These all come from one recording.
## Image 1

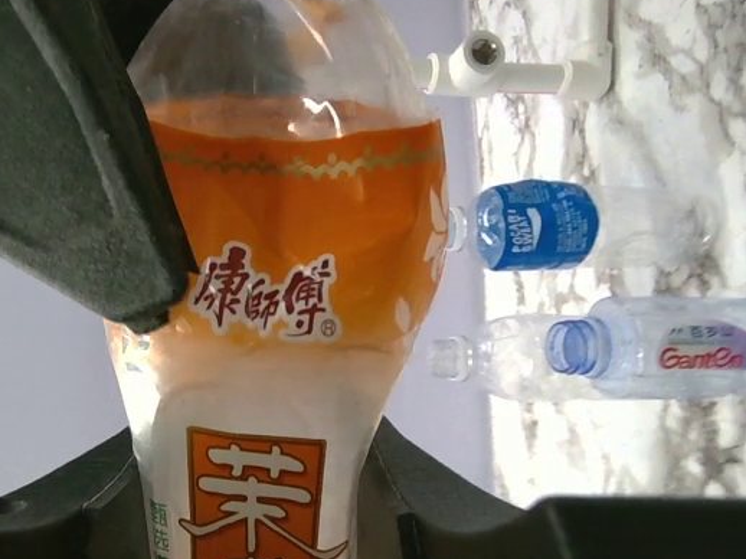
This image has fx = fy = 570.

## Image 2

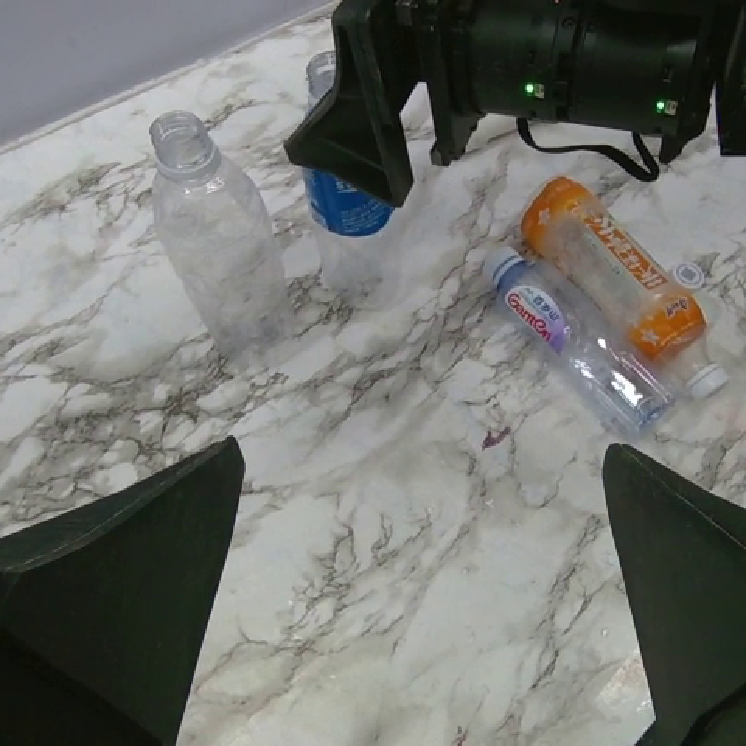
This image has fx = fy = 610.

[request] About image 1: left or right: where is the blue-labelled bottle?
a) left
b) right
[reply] b) right
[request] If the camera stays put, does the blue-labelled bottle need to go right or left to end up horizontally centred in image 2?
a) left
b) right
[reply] a) left
